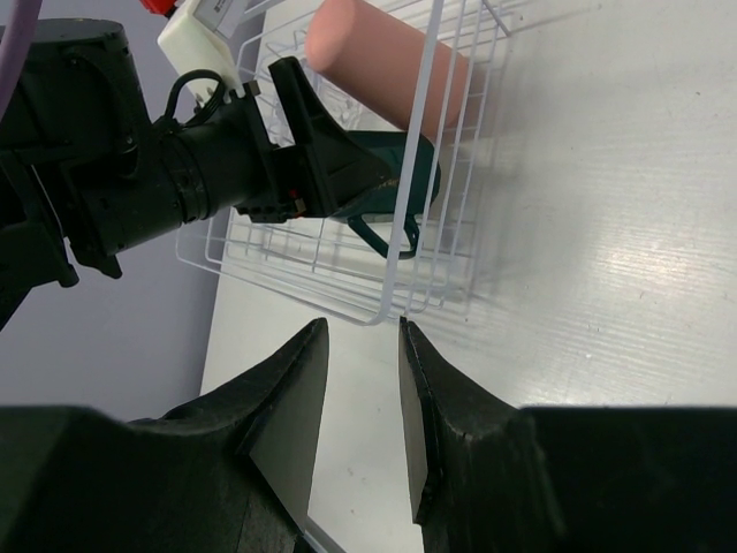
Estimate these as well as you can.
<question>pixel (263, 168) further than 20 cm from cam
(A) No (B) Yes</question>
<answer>B</answer>
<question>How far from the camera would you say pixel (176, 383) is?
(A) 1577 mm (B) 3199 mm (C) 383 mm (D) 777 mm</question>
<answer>D</answer>
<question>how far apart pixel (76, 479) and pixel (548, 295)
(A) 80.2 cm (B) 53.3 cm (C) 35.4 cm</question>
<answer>C</answer>
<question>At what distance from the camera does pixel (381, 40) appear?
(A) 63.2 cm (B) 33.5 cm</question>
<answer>B</answer>
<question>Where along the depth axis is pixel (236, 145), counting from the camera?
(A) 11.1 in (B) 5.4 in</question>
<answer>A</answer>
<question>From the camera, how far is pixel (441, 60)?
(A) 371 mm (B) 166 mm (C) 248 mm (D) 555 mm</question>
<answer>A</answer>
